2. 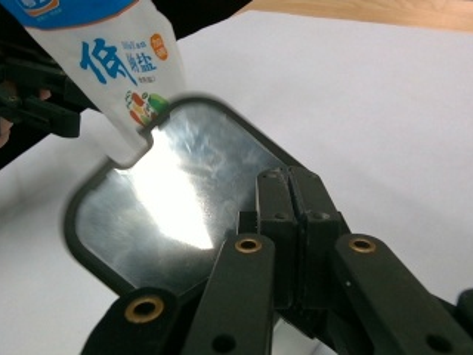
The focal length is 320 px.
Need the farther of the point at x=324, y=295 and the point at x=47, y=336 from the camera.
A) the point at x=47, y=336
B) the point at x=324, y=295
A)
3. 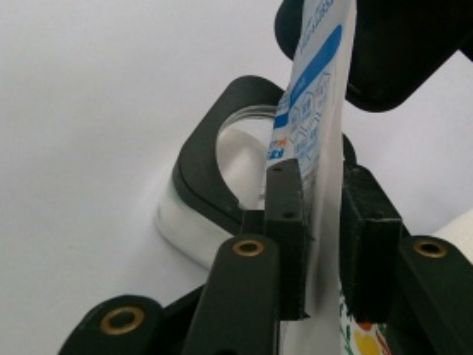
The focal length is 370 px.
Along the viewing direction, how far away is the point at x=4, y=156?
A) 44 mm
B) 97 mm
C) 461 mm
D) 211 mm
D)
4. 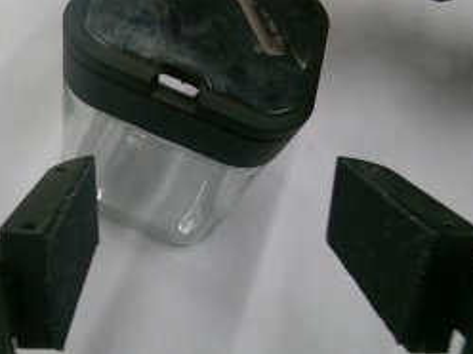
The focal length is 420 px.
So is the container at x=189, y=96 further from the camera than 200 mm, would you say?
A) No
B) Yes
A)
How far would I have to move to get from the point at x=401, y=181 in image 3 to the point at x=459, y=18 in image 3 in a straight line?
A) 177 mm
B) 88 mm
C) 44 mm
A)
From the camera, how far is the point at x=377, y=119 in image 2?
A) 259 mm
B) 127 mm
A)
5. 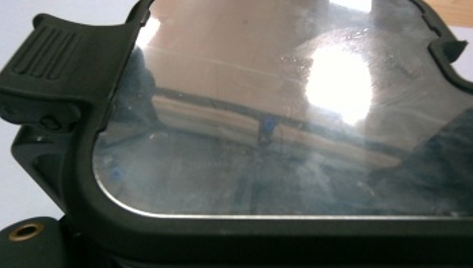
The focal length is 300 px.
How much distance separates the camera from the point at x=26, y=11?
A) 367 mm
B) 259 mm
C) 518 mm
B)
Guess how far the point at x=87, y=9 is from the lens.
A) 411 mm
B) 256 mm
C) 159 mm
B)
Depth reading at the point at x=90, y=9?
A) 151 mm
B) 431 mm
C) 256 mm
C)
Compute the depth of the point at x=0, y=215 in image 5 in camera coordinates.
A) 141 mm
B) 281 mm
A)
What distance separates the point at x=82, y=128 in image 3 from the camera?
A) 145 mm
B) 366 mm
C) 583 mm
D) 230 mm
D)
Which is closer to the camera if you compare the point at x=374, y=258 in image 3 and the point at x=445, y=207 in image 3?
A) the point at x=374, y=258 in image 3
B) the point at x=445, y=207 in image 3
A)
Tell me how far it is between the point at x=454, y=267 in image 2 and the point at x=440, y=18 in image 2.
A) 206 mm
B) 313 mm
B)
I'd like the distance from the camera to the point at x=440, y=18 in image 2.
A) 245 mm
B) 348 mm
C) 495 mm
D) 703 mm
B)
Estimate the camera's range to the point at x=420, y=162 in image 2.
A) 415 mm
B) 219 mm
B)
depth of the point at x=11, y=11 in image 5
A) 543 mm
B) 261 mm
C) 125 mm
B)
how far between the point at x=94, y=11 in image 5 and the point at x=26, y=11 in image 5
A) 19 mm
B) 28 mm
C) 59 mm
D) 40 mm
C)
